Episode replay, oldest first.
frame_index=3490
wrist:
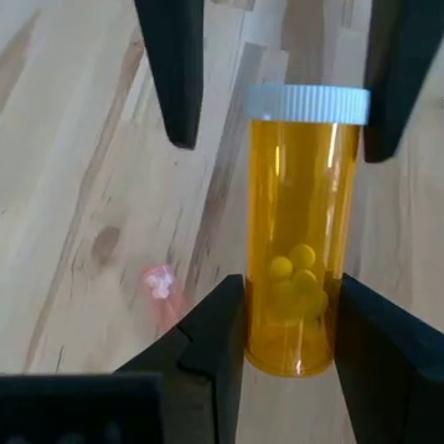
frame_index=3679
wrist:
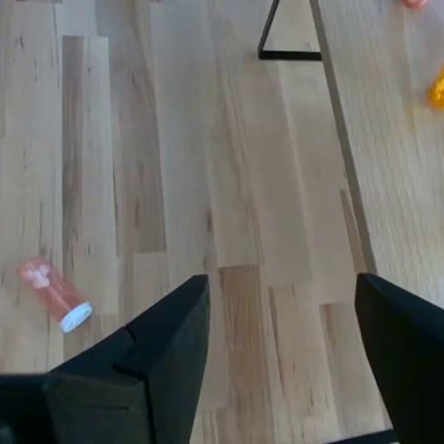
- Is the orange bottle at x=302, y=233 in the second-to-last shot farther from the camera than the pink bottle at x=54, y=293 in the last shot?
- no
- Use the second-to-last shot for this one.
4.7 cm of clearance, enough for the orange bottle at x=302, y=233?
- yes
